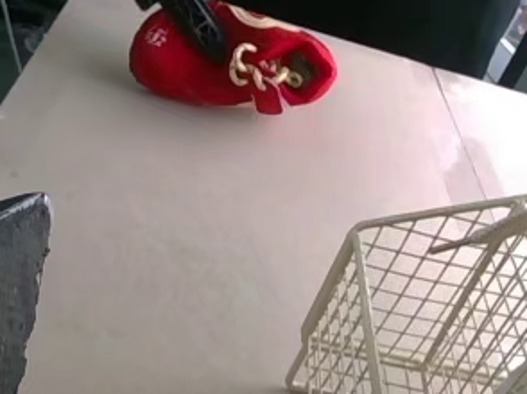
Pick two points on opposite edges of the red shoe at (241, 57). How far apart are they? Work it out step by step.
Physical span ≈ 15.4 cm
Edge pixels: (133, 43), (336, 70)
Span in pixels = √((336 - 133)² + (70 - 43)²) = 205 px
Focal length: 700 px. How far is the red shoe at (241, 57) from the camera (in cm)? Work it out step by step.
Depth = focal length · physical span / span in pixels = 700 · 15.4 / 205 = 52.6 cm
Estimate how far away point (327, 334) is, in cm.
34.6
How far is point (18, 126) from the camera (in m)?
0.47
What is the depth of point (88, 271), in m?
0.39
